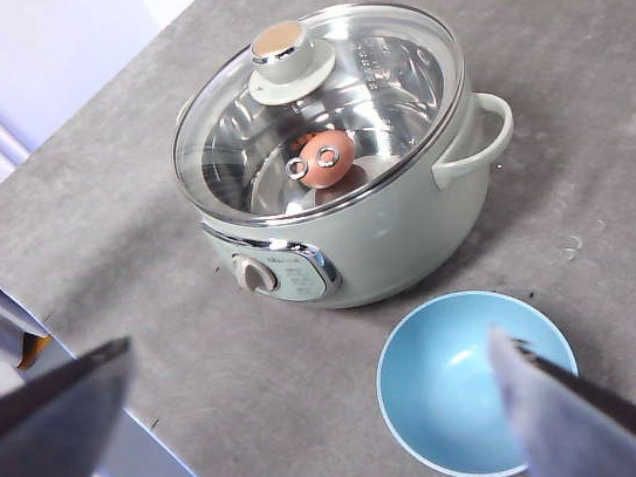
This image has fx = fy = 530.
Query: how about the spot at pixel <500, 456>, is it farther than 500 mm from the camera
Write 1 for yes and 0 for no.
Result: 0
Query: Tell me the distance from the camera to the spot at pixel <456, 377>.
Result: 370 mm.
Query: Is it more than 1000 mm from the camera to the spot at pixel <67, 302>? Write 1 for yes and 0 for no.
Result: 0
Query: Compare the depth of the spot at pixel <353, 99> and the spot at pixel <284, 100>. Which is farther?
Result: The spot at pixel <353, 99>.
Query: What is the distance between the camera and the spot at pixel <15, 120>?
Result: 1376 mm.
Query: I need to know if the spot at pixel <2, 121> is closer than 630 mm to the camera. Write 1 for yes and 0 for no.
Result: 0
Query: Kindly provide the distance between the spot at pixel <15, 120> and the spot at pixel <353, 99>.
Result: 1218 mm.
